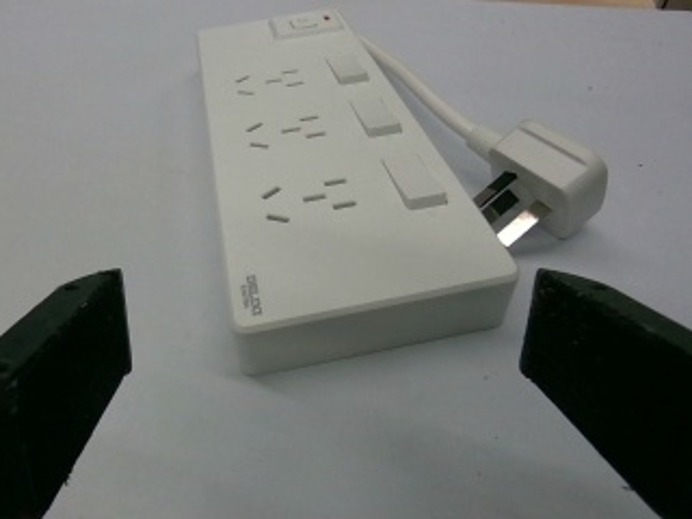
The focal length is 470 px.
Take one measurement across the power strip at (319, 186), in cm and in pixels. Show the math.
Real size ≈ 8.2 cm
Edge pixels: (218, 204), (444, 164)
Apparent size = √((444 - 218)² + (204 - 164)²) = 230 px
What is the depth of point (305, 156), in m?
0.18
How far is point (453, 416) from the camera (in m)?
0.13
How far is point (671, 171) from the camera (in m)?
0.20
